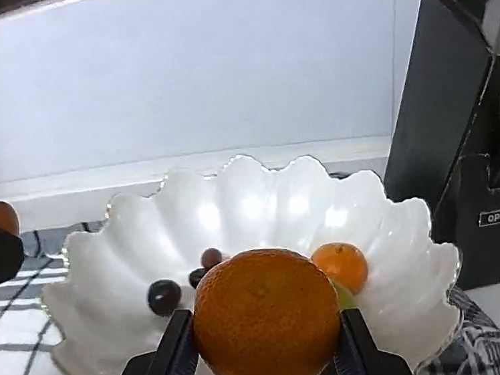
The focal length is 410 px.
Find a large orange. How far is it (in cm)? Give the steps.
Position in the image: (265, 320)
Opposite edges: (192, 320), (339, 324)
Size in pixels = sqrt((339 - 192)**2 + (324 - 320)**2) = 147 px
Real size ~ 4.1 cm
Depth = focal length * real size / size in pixels = 410 * 4.1 / 147 = 11.4 cm
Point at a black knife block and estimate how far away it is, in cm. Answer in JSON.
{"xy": [468, 143], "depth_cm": 25.6}
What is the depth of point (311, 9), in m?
0.370
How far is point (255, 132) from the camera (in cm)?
43.5
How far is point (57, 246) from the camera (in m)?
0.404
